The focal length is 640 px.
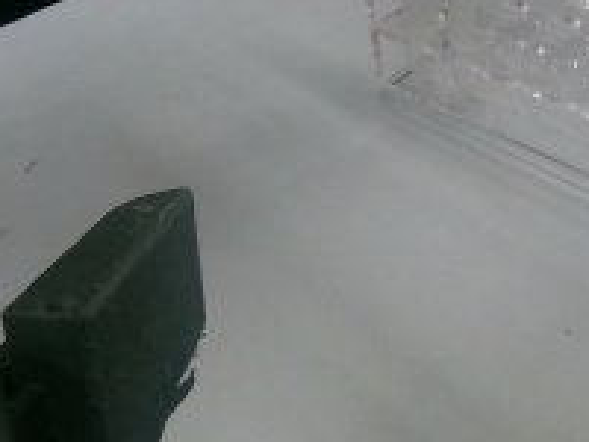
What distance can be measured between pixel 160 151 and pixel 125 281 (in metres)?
0.212

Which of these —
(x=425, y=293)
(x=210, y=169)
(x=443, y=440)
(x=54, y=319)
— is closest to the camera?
(x=54, y=319)

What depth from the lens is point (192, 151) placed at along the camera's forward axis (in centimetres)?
28.1

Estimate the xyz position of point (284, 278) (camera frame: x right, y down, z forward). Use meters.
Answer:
(-0.003, 0.020, 0.219)

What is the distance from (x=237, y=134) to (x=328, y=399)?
0.139 metres

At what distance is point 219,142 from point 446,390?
15.3 centimetres

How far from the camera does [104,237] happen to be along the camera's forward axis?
0.292 ft

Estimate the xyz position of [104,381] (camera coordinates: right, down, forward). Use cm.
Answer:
(-2.1, 1.8, 7.4)

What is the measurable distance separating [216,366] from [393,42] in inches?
6.17

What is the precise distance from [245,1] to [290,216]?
185 mm

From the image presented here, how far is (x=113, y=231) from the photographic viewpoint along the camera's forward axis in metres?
0.091

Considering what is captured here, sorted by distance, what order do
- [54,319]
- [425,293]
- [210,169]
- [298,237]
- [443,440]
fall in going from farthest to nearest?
[210,169]
[298,237]
[425,293]
[443,440]
[54,319]

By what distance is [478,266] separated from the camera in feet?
0.670

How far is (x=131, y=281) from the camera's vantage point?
0.267 ft

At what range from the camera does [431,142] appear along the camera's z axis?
254 mm

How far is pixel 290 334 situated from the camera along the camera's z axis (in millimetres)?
202

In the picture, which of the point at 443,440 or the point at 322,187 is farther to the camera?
the point at 322,187

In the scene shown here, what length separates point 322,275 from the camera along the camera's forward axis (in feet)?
0.710

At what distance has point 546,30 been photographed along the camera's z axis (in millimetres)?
198

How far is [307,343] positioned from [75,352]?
0.131 metres

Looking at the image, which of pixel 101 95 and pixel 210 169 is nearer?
pixel 210 169

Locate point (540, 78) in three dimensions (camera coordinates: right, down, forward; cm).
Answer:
(8.4, -4.9, 21.1)
